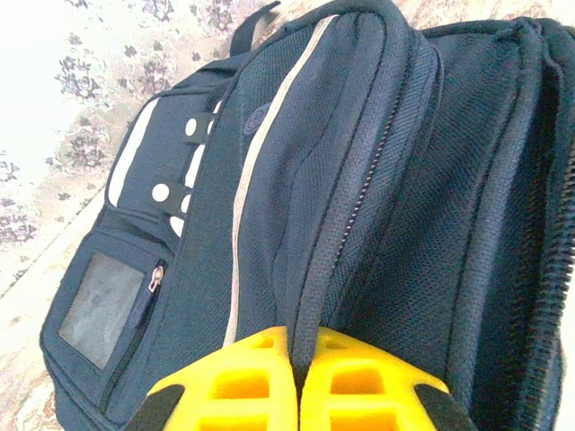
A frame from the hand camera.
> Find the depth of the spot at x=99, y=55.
13.9 in.
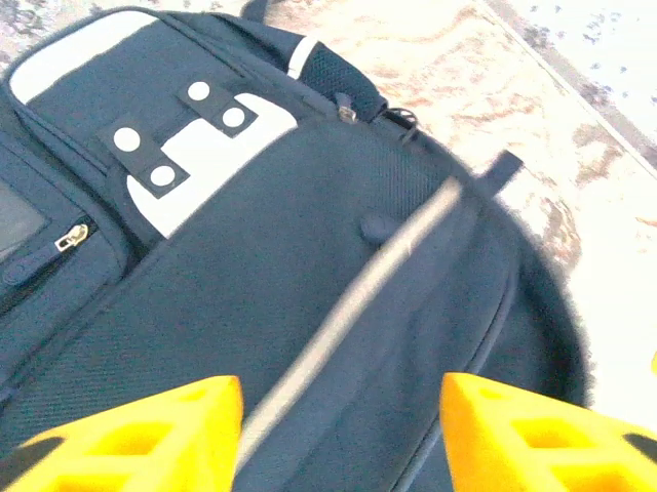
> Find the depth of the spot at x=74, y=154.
10.0 in.
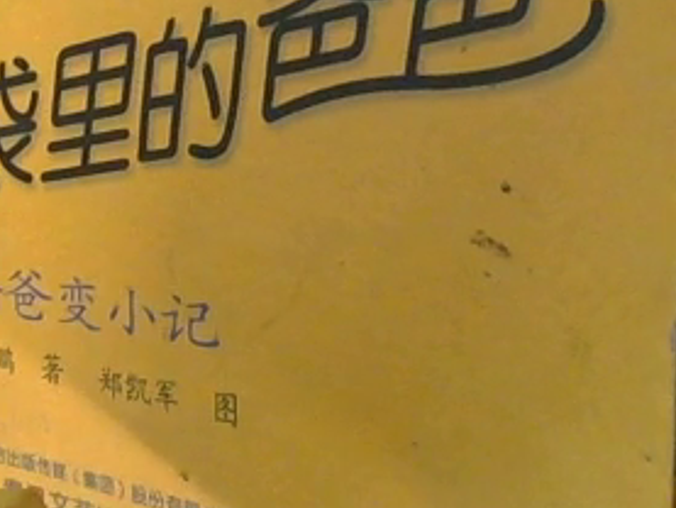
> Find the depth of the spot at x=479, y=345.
3.4 in.
